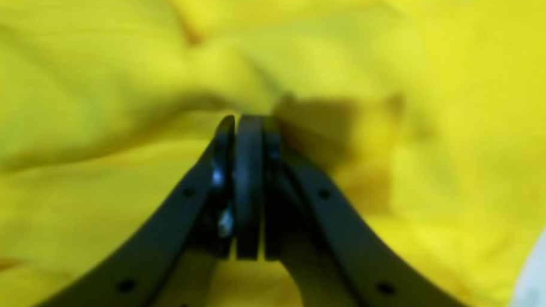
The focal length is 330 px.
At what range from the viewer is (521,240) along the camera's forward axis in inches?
4.46

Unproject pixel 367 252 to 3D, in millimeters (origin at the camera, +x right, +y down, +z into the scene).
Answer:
(19, 20, 66)

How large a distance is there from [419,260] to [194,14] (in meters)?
0.12

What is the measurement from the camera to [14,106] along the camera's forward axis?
124 millimetres

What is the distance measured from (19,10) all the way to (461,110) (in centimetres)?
15.7

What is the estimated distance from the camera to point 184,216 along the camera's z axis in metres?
0.07

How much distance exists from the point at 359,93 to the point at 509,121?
0.05 metres

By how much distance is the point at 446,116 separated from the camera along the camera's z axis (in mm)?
106

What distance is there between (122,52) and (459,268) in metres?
0.14

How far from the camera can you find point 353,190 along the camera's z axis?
4.63 inches

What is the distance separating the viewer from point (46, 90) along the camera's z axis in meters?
0.12

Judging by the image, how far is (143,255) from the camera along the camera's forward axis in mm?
63

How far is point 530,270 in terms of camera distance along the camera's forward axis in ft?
0.38

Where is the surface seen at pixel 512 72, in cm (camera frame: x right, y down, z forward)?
(7.1, -2.4, 10.3)

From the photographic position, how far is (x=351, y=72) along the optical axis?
0.352 ft

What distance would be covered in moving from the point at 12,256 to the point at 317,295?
147 mm

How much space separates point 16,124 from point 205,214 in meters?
0.10

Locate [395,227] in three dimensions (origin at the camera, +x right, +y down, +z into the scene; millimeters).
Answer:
(43, 26, 118)
